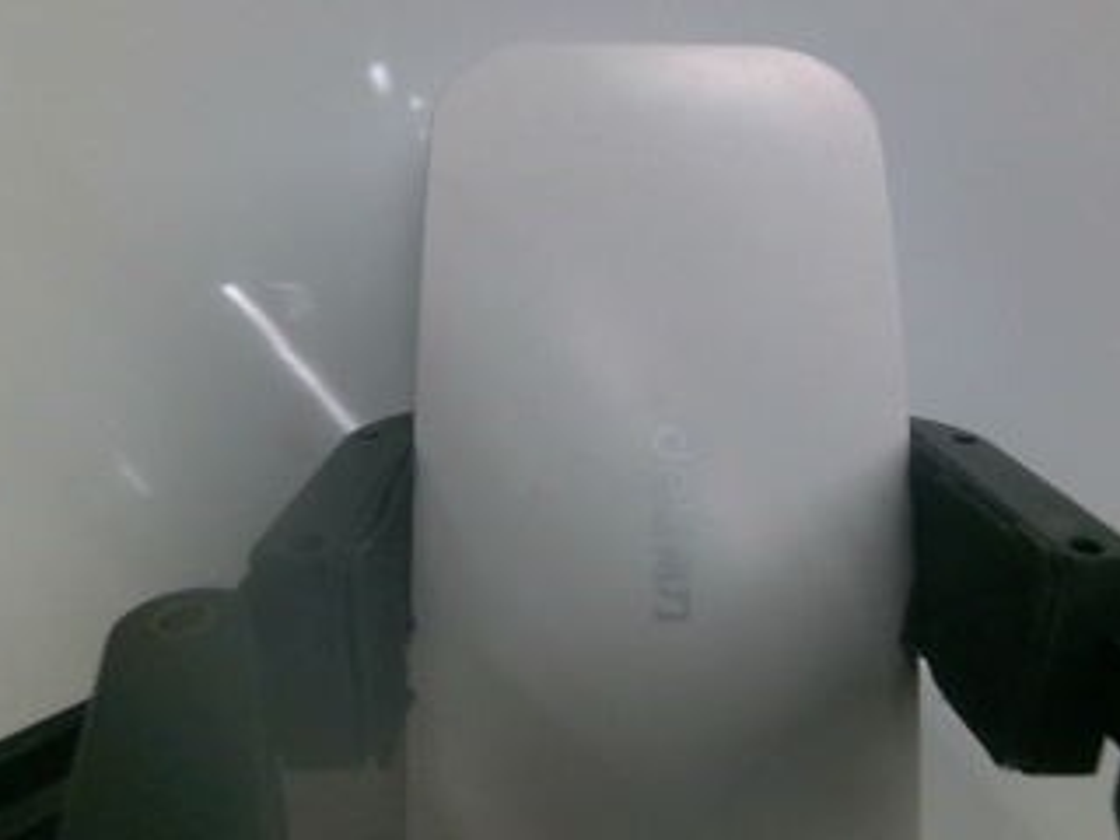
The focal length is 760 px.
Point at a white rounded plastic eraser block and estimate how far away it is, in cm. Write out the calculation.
Position in the image: (663, 673)
Endpoints: (418, 442), (904, 442)
Span in pixels = 904 − 418 = 486 px
Real span ≈ 5.7 cm
Distance = focal length × real span ÷ span in pixels = 760 × 5.7 ÷ 486 = 8.9 cm
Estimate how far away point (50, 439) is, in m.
0.118
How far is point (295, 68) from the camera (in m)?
0.132
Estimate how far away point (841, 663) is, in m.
0.087
